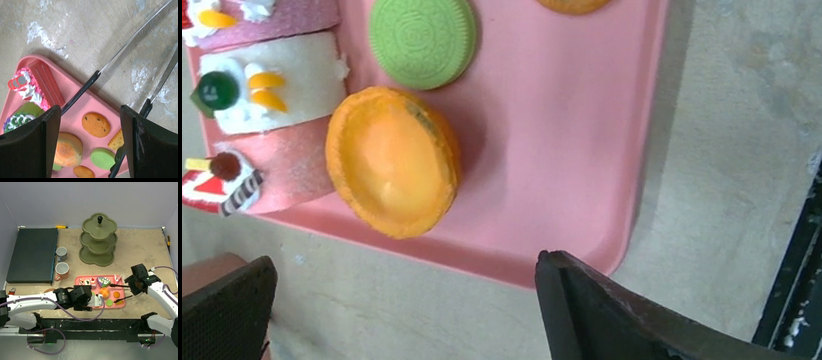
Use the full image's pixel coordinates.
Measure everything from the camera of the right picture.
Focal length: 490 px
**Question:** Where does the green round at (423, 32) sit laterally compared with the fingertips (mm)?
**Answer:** right: 2 millimetres

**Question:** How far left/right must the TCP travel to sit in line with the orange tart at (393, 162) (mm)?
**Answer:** left: 11 millimetres

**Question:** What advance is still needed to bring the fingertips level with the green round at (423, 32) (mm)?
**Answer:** 87 millimetres

